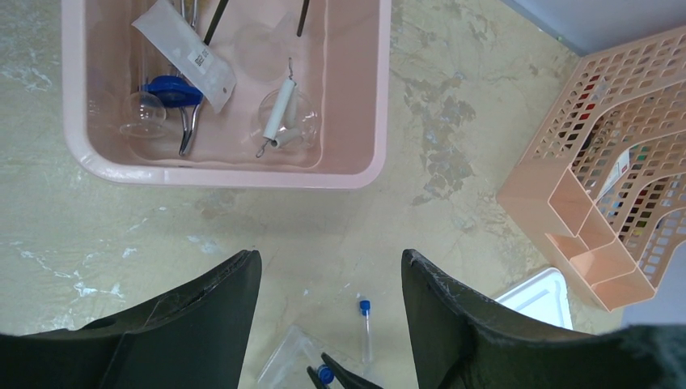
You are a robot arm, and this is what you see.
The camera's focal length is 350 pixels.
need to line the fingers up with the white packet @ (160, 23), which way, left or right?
left
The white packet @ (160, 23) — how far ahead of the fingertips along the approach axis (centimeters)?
22.3 cm
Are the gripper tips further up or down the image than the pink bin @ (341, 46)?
down
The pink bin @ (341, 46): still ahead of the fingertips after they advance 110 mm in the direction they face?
yep
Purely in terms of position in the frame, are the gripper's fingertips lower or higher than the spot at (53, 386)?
higher
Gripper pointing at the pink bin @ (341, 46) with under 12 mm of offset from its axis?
nope
